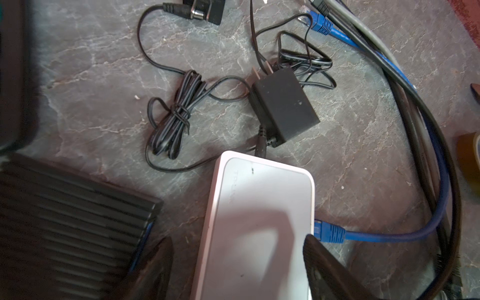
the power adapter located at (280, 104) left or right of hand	right
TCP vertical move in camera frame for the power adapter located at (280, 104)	up
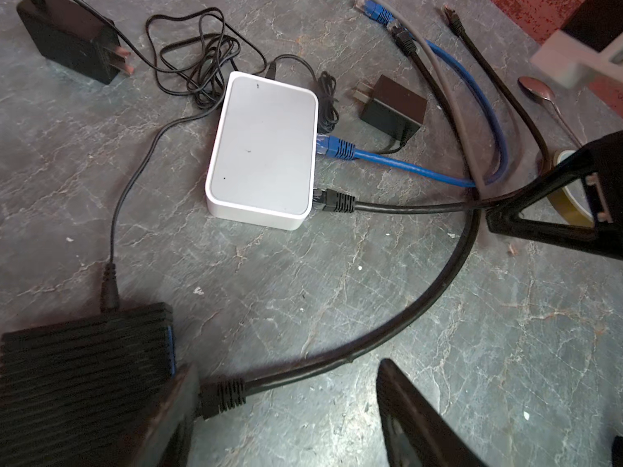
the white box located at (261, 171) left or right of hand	left
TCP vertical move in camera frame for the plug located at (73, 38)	up
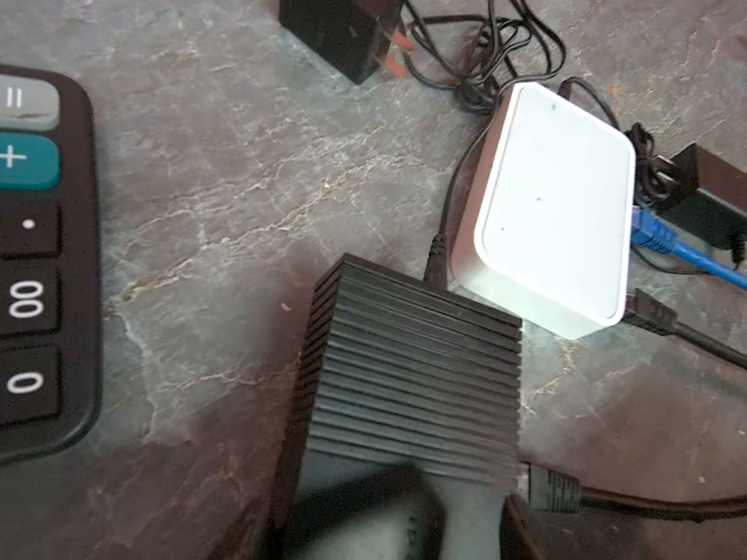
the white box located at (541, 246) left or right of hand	right
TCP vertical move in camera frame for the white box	up
